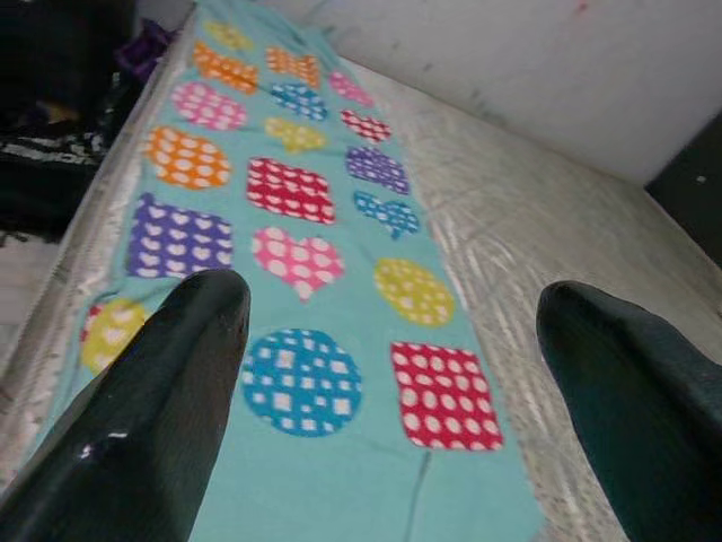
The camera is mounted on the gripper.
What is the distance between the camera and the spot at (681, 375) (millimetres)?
64
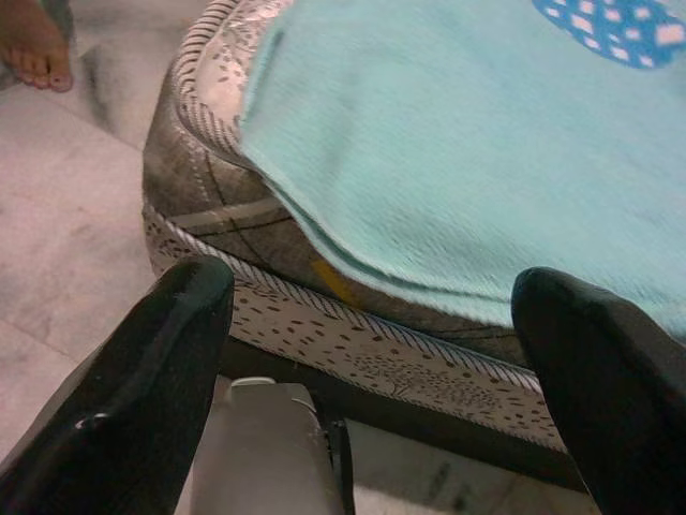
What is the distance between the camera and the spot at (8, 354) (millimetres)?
488
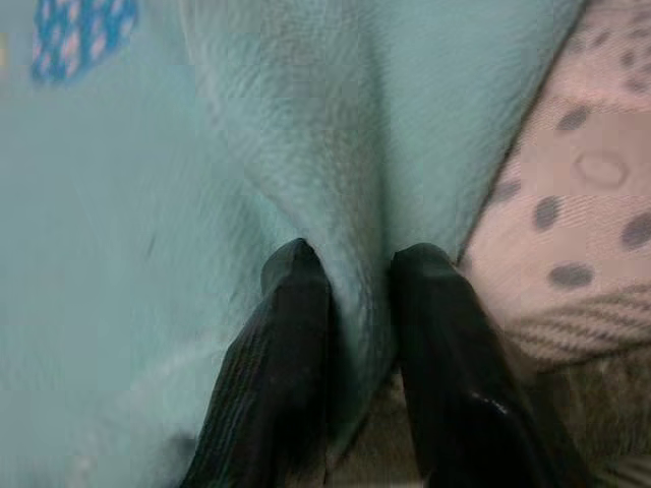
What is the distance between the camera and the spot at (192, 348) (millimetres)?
95
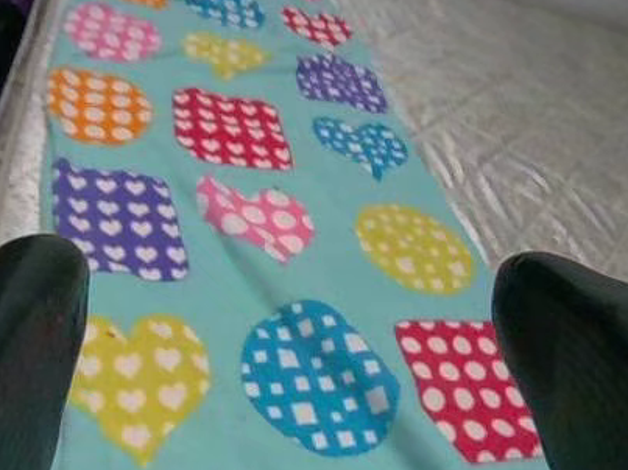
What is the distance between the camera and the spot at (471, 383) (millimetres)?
556
